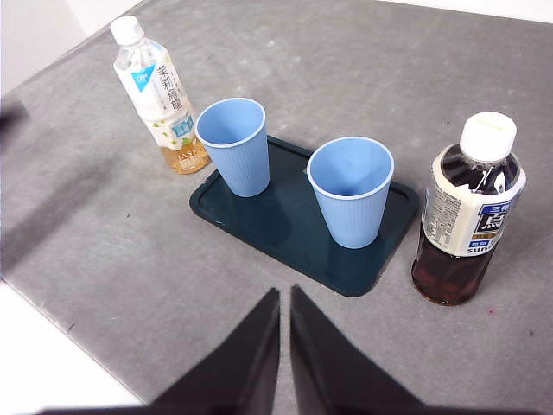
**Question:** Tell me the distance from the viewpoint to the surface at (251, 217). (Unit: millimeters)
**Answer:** 493 millimeters

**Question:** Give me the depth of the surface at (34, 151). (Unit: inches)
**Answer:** 25.5 inches

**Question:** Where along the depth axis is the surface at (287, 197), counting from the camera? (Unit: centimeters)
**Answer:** 50.3 centimeters

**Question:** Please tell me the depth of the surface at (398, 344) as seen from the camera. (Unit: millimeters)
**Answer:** 378 millimeters

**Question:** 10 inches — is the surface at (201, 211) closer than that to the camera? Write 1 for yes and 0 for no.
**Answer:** 0

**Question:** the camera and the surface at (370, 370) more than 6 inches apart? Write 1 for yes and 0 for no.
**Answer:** 0

